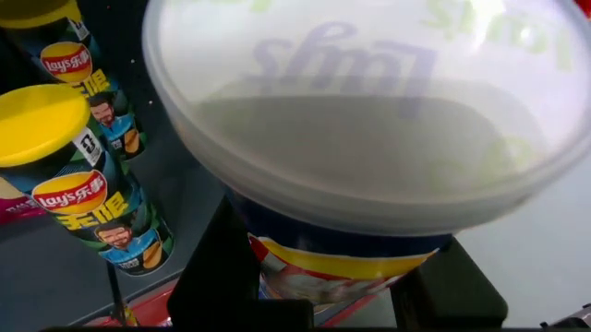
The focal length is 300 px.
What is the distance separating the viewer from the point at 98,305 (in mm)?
307

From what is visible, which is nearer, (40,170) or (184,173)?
(40,170)

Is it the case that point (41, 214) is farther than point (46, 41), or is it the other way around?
point (41, 214)

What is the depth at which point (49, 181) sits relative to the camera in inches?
6.94

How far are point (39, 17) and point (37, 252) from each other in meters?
0.249

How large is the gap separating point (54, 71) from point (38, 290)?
227mm

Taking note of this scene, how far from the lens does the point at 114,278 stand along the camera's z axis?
1.053 feet

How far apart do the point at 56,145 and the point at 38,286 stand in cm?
24.6

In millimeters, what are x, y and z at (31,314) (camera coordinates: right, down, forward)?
(-263, 143, 303)

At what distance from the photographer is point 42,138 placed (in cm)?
16.5

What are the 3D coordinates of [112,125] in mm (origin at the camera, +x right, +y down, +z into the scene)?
(-223, -56, 368)

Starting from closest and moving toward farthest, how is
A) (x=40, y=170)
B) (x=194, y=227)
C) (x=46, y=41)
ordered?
(x=40, y=170) → (x=46, y=41) → (x=194, y=227)

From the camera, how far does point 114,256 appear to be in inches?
10.94

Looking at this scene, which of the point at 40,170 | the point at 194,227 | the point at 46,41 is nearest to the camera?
the point at 40,170

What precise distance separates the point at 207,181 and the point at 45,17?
229 millimetres

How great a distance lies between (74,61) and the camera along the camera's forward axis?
30.2cm

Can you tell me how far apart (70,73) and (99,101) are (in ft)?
0.136

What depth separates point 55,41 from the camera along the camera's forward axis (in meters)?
0.286

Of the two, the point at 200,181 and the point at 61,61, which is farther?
the point at 200,181

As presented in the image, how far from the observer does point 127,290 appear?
0.313m

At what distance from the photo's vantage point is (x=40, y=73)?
0.303 m

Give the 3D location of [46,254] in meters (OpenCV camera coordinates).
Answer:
(-0.279, 0.094, 0.339)

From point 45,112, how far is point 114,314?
0.729 ft
